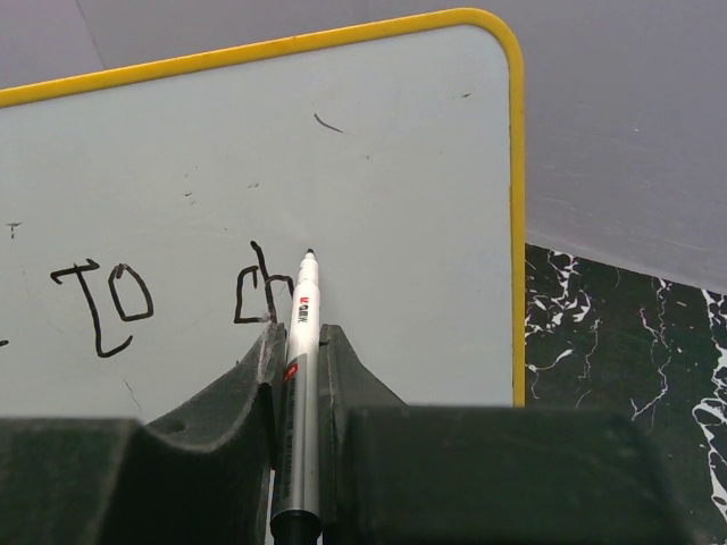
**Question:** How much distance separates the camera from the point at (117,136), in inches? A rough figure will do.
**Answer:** ~7 inches

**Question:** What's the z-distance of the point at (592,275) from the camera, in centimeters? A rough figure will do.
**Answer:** ~47 centimeters

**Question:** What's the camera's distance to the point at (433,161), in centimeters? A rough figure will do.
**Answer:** ~21 centimeters

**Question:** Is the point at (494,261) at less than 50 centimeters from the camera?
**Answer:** Yep

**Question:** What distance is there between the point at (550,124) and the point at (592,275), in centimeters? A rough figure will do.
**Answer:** ~14 centimeters

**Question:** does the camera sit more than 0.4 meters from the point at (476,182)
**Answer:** Nope

